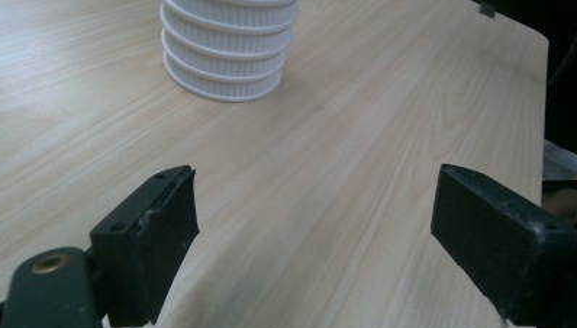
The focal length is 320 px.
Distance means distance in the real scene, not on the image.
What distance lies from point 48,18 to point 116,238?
219 millimetres

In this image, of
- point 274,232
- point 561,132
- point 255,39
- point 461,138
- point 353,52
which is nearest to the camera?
point 274,232

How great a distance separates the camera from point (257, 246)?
140 millimetres

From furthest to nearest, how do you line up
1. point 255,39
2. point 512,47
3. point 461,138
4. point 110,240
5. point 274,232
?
1. point 512,47
2. point 461,138
3. point 255,39
4. point 274,232
5. point 110,240

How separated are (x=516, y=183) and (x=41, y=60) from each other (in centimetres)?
30.7

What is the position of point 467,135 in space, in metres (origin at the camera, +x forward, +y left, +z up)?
(0.233, -0.132, 0.021)

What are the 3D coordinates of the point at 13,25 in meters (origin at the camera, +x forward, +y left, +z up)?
(0.191, 0.170, 0.085)

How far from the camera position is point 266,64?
18.4 centimetres

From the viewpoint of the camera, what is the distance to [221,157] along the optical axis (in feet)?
0.54

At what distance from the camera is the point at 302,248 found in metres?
0.14

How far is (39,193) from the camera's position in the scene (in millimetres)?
130

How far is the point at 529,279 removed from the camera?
0.06 meters

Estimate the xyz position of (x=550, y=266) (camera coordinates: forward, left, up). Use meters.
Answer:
(0.063, -0.052, -0.020)

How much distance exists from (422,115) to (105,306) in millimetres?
229

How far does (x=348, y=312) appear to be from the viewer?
13.1 centimetres

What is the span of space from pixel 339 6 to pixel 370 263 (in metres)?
0.28

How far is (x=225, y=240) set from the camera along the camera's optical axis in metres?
0.14

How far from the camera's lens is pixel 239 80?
0.595 feet

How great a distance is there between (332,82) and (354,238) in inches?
4.98

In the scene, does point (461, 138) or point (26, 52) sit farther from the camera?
point (461, 138)

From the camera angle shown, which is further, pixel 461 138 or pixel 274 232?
pixel 461 138

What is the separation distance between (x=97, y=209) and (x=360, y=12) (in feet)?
1.02

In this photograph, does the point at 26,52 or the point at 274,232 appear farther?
the point at 26,52
